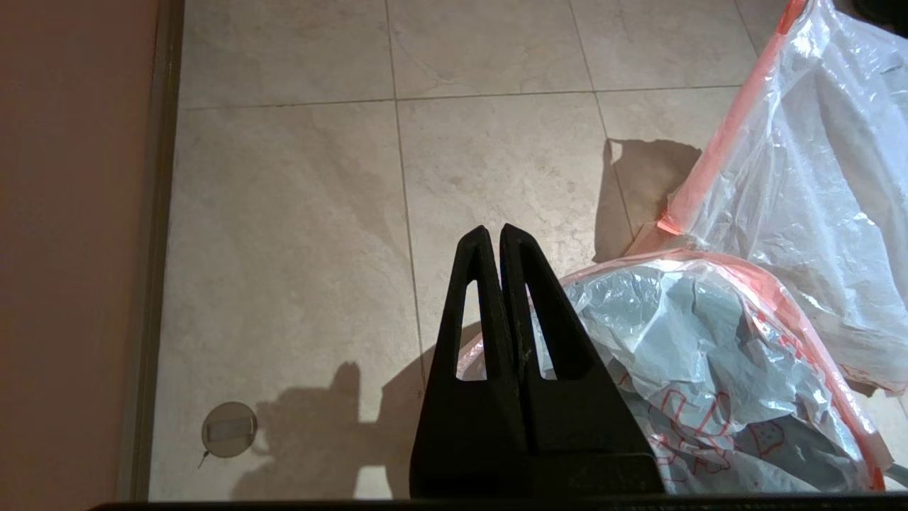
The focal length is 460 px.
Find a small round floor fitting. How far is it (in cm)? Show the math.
Pixel: (229, 429)
Opposite edges: (201, 433), (258, 426)
Apparent size = √((258 - 201)² + (433 - 426)²) = 57 px
Physical size ≈ 6.2 cm
Distance from the camera = focal length × physical size / apparent size = 460 × 6.2 / 57 = 50.0 cm
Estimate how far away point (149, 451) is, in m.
0.51
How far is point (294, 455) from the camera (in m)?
0.52
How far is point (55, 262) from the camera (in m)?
0.40
